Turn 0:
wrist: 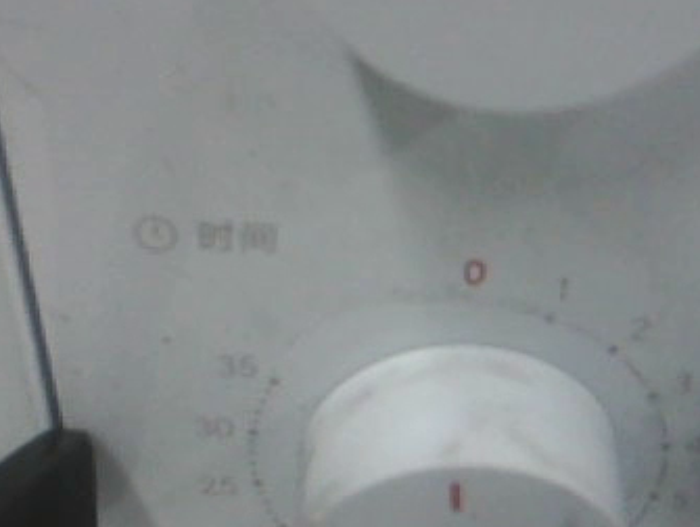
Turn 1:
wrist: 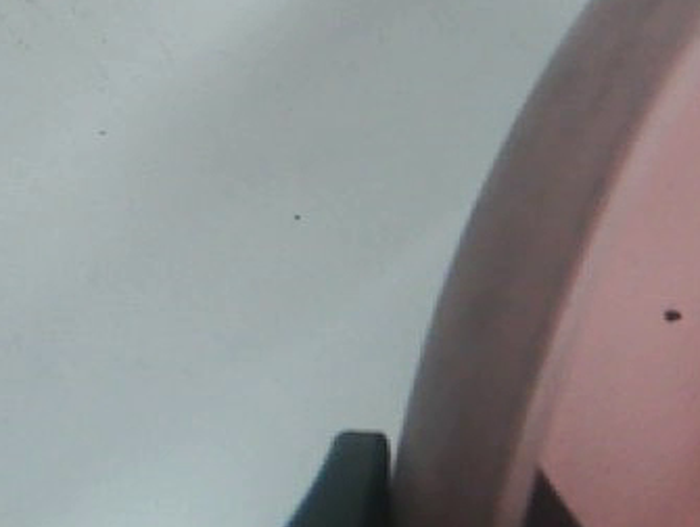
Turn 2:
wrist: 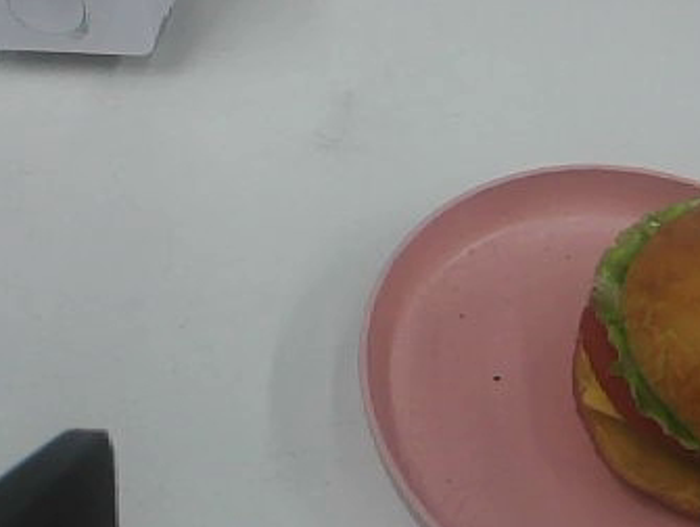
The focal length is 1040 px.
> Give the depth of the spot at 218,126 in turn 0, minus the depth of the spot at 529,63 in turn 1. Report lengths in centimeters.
-21.5cm
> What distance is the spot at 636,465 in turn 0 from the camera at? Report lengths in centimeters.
about 11.7cm
